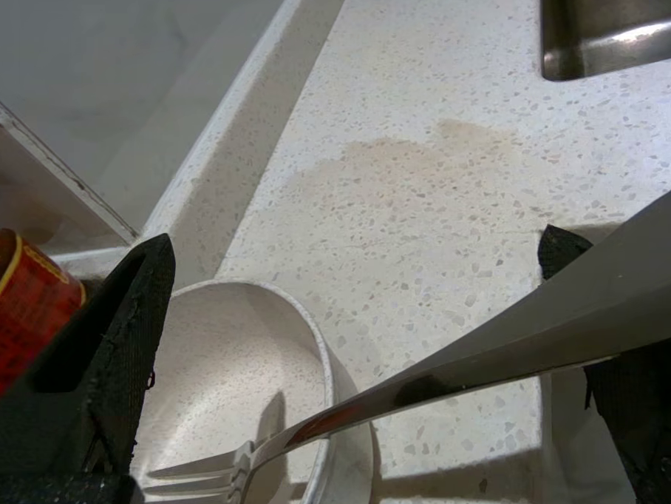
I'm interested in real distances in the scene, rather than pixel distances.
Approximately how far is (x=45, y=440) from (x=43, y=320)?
16.7cm

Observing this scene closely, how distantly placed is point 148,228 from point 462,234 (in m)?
0.163

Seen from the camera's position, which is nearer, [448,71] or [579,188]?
[579,188]

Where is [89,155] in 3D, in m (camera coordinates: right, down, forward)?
(-0.125, -0.049, 0.238)

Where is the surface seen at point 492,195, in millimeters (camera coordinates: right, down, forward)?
(75, -27, 234)

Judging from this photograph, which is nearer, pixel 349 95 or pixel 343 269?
pixel 343 269

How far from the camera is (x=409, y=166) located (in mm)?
276

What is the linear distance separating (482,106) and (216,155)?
16.0 cm

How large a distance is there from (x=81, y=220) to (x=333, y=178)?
0.144 metres

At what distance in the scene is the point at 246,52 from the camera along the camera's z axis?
1.194ft

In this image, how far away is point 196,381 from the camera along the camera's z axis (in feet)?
0.651

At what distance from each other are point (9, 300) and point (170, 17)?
0.662ft

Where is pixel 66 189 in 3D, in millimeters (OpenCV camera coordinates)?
(-130, -30, 225)

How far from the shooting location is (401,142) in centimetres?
29.3

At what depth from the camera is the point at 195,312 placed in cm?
19.0

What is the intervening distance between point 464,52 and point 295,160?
0.136 meters

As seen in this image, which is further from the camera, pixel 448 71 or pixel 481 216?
pixel 448 71

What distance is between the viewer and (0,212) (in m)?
0.255

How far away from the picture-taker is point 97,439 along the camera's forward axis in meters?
0.074

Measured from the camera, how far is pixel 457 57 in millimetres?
331

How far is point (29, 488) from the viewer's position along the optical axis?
0.193 ft
